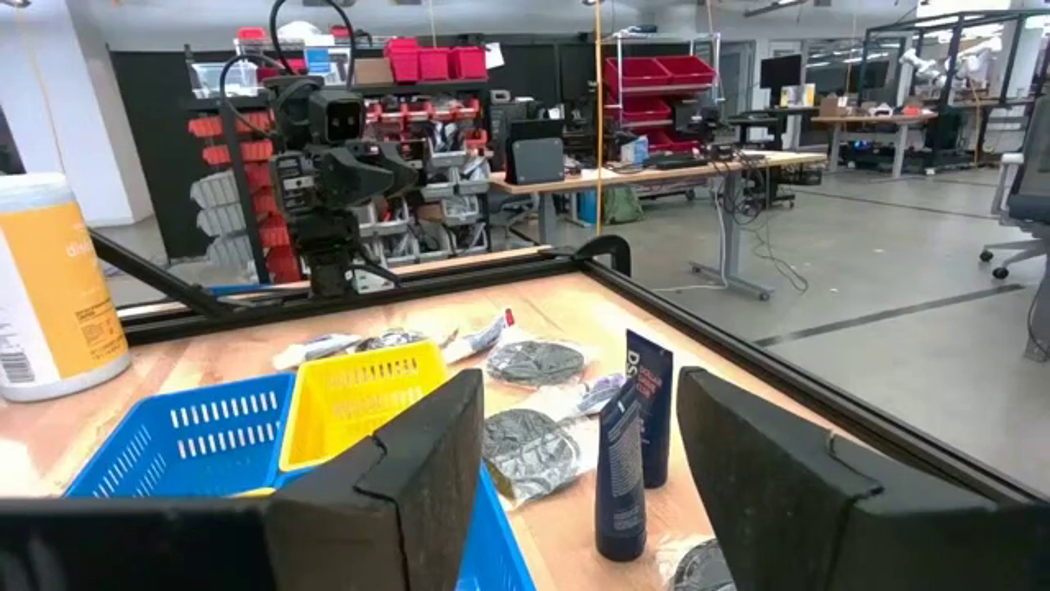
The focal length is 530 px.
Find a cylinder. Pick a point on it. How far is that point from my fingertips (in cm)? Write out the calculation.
Where the fingertips would meet: pixel (579, 390), depth ≈ 10.9 cm
Cylinder: pixel (63, 343), depth ≈ 51.9 cm
Forward = object depth − fingertip depth = 51.9 − 10.9 = 41.0 cm
Right of the fingertips ≈ -46.8 cm
Down from the fingertips ≈ 2.5 cm
Straight-line distance = √(forward² + right² + down²) = √(41.0² + (-46.8)² + 2.5²) = 62.3 cm
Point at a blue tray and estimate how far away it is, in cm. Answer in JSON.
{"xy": [191, 445], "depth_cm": 40.5}
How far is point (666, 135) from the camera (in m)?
4.603
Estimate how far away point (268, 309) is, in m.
0.687
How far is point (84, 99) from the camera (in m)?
4.284
